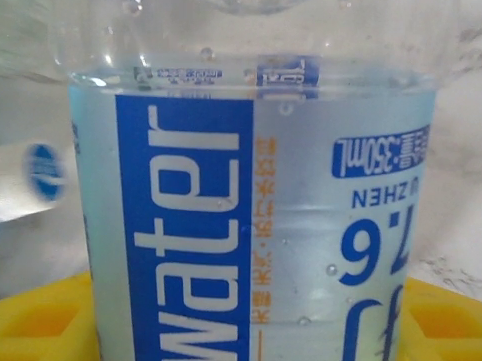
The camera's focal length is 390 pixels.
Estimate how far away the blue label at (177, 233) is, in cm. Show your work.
Actual size ~ 1.7 cm
Endpoints: (126, 233), (250, 233)
Size in the image = 250 - 126 = 124 px
Depth = focal length * actual size / size in the image = 390 * 1.7 / 124 = 5.3 cm
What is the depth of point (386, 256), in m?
0.056
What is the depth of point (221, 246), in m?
0.052
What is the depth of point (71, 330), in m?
0.062
